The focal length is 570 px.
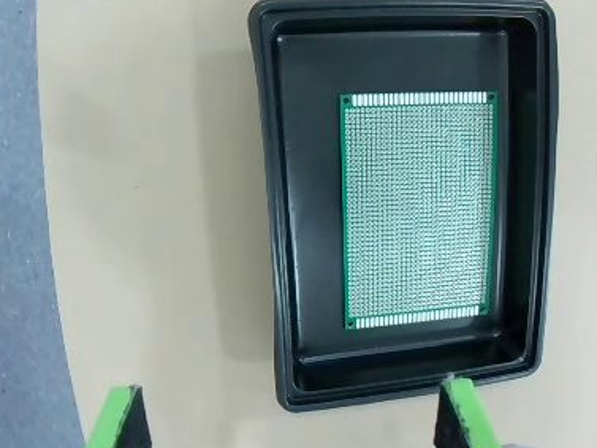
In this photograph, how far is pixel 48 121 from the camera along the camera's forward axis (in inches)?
9.86

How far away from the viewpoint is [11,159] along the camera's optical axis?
1078 mm

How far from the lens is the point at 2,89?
1036 mm

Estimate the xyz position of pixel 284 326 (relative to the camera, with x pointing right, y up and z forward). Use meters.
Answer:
(-0.006, -0.047, 0.260)

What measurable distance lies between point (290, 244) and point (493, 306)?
0.121m

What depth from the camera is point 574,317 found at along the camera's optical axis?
313mm

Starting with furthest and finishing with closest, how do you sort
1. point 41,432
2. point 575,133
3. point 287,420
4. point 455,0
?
1. point 41,432
2. point 287,420
3. point 575,133
4. point 455,0

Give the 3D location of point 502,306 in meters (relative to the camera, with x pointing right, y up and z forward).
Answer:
(0.111, -0.045, 0.296)

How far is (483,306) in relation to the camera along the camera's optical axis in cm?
30.1

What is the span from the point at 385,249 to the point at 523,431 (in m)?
0.164

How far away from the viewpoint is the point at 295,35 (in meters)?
0.251

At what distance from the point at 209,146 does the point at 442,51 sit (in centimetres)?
12.0

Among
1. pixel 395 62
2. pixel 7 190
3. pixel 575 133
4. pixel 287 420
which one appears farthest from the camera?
pixel 7 190

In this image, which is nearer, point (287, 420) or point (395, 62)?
point (395, 62)

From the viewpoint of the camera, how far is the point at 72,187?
0.260 meters

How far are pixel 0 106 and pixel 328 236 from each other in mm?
1016

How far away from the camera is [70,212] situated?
0.263 m

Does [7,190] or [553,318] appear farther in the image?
[7,190]

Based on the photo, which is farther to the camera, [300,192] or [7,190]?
[7,190]

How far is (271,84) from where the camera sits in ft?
0.748

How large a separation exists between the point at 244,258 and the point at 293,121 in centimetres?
7.1

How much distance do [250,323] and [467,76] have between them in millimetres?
165

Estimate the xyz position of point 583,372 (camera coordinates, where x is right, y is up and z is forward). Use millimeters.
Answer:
(182, -95, 326)
